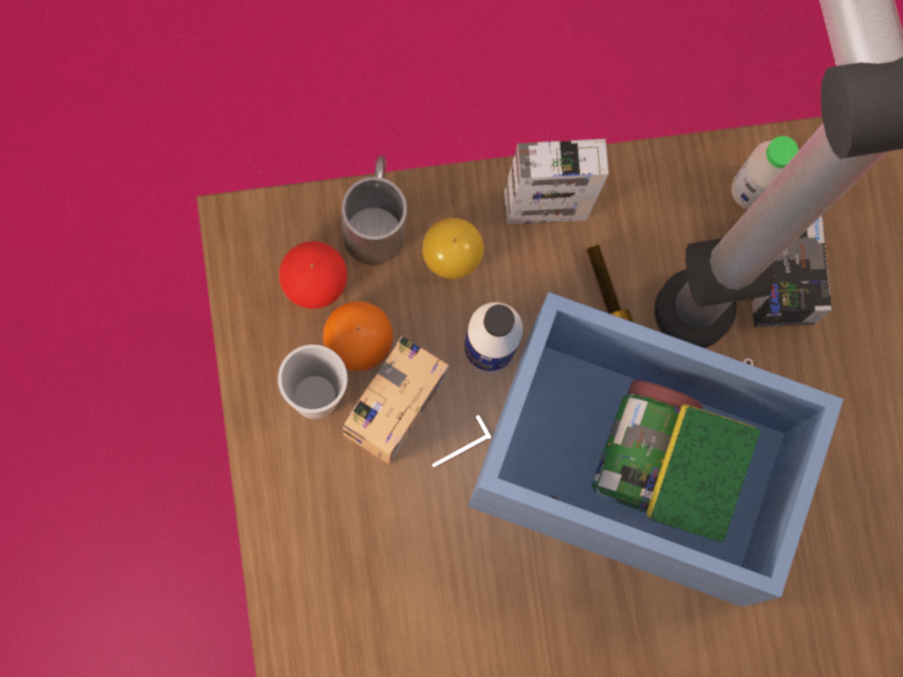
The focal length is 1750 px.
The camera depth at the bolt at (606, 284) is 1.84m.
Out of pixel (735, 120) and the bottle at (492, 338), the one further from the camera is pixel (735, 120).
Looking through the camera, the sponge at (703, 473) is about 1.66m away.
